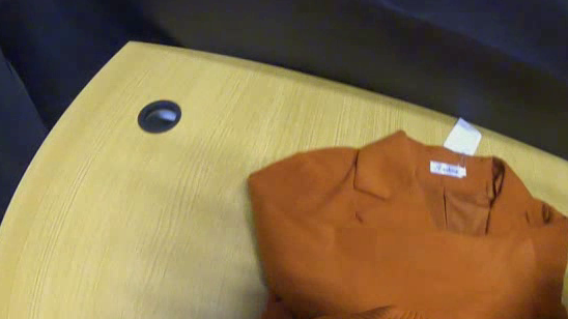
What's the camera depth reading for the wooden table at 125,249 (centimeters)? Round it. 29
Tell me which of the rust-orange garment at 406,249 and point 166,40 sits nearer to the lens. rust-orange garment at 406,249
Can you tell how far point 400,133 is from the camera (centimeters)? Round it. 37
